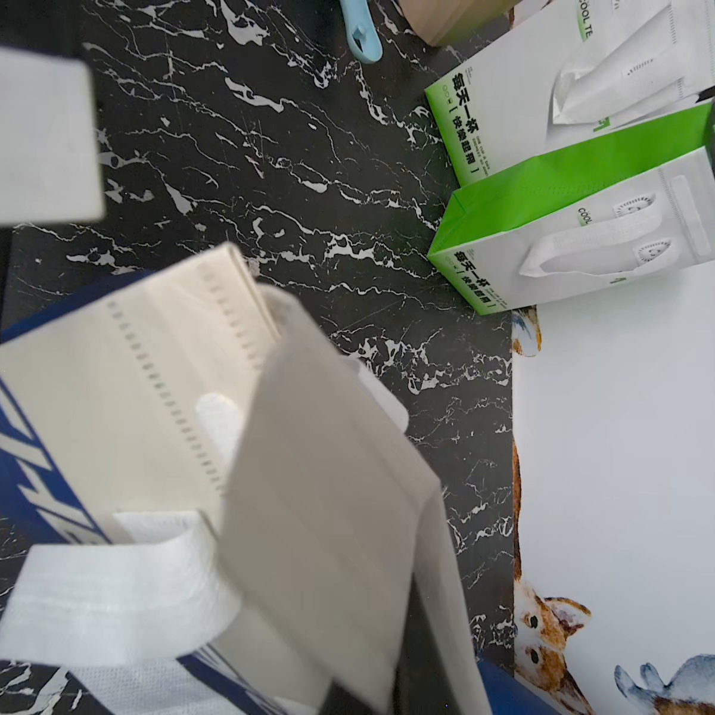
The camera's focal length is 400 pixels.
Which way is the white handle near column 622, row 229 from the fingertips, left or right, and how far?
From here, 18.6 cm to the right.
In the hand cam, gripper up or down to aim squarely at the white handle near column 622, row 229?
Shift up.
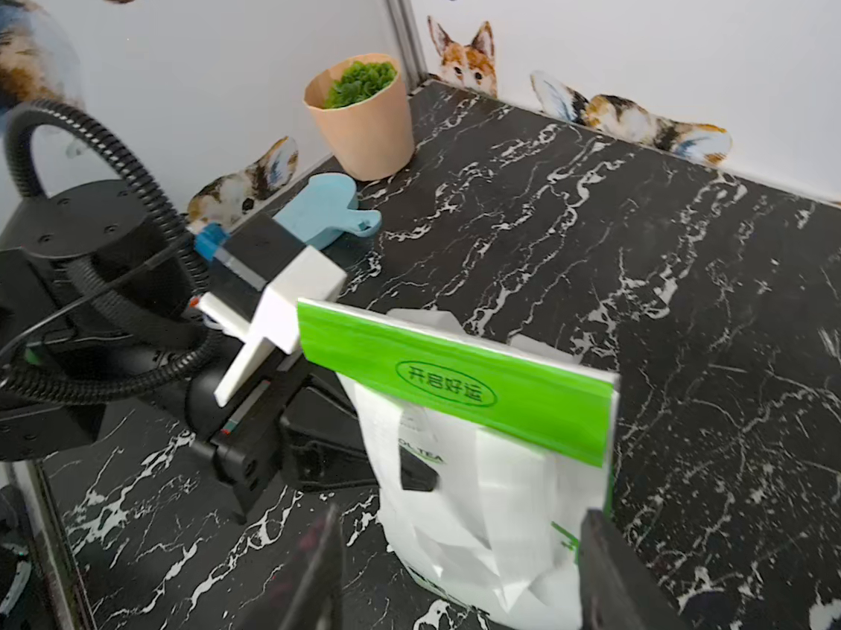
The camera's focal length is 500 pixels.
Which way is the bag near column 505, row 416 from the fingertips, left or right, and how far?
From here, 1.2 cm to the right.
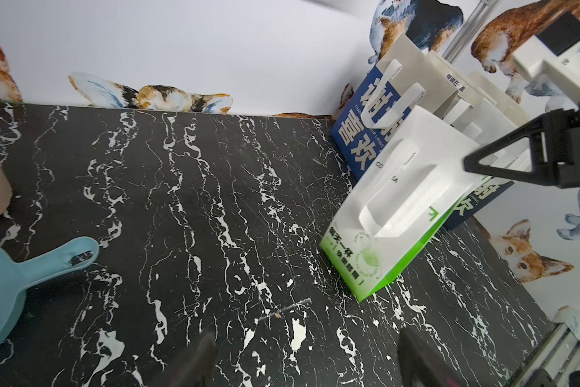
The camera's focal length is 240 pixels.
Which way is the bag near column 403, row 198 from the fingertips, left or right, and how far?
From here, 12.2 cm to the right.
